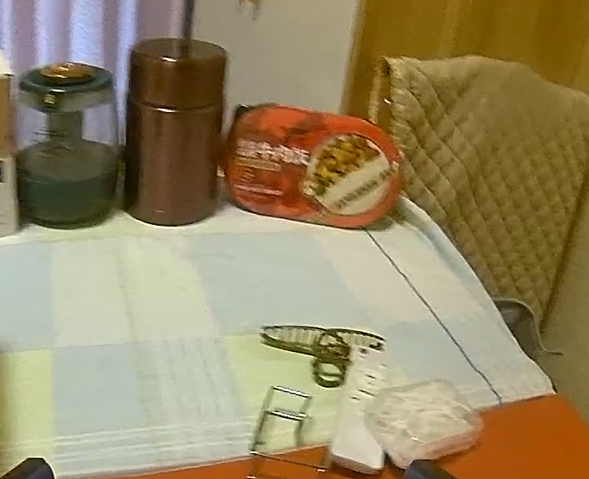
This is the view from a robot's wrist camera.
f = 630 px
the spot at (460, 143) vs the spot at (11, 444) depth delta: 0.468 meters
depth to the spot at (10, 122): 0.564 meters
the spot at (374, 186) z distance from camera: 0.727 meters
